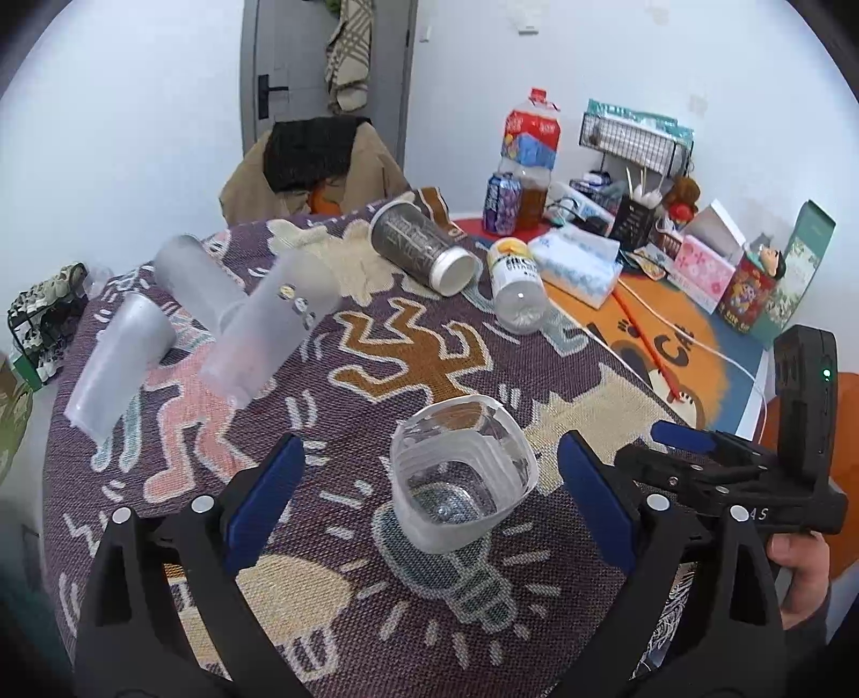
Toward the bottle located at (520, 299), the frosted cup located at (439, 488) must move in the image in this vertical direction: up.
the bottle is the destination; in depth from the camera, the frosted cup goes farther
